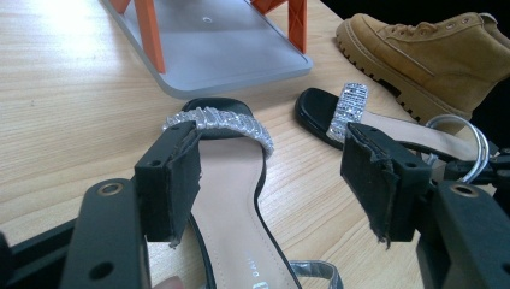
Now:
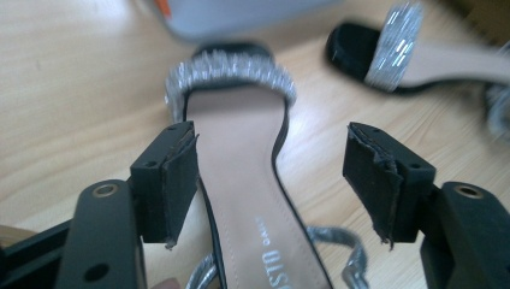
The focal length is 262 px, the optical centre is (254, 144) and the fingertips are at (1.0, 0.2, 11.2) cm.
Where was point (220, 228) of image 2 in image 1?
[213, 261]
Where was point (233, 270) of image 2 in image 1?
out of view
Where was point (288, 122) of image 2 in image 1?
[266, 170]
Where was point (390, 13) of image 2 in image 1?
[346, 85]
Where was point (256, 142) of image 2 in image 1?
[240, 186]
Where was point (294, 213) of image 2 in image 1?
[277, 249]
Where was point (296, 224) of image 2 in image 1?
[280, 258]
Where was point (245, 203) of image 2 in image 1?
[234, 239]
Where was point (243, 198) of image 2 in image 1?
[232, 234]
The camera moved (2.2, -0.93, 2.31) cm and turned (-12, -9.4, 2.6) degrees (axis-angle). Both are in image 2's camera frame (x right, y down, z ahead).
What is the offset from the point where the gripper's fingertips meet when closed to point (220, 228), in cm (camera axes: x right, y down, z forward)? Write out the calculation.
In image 1: (213, 261)
Lens distortion: small
Corrected for the turn = (213, 261) rotated by (12, 9.4, -2.6) degrees = (261, 200)
Parallax in x = 261 - 220 = 41 px
Pixels from centre = 261 - 254 = 7 px
Depth = (focal length * move right - pixels from centre * move ahead) / parallax = (262 * 2.2 - 7 * 2.31) / 41 = (576.4 - 16.17) / 41 = 560.23 / 41 = 13.7 cm
Right of the camera = (x - centre x) * depth / focal length = (220 - 254) * 13.7 / 262 = -1.8 cm
Down from the camera = (y - centre y) * depth / focal length = (228 - 144) * 13.7 / 262 = 4.4 cm
Offset = (right, down, depth) - fingertips = (-1.8, 4.4, 13.7) - (1.0, 0.2, 11.2) = (-2.8, 4.2, 2.5) cm
If I closed now, would that point be between the fingertips? no
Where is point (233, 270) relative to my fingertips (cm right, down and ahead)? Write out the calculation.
In image 1: out of view, so can't triangulate
Depth by eye: about 12.2 cm
Right of the camera = (x - centre x) * depth / focal length = (233 - 254) * 12.2 / 262 = -1.0 cm
Down from the camera = (y - centre y) * depth / focal length = (270 - 144) * 12.2 / 262 = 5.9 cm
Offset = (right, down, depth) - fingertips = (-1.0, 5.9, 12.2) - (1.0, 0.2, 11.2) = (-2.0, 5.7, 1.0) cm
If I closed now, would that point be between the fingertips? no
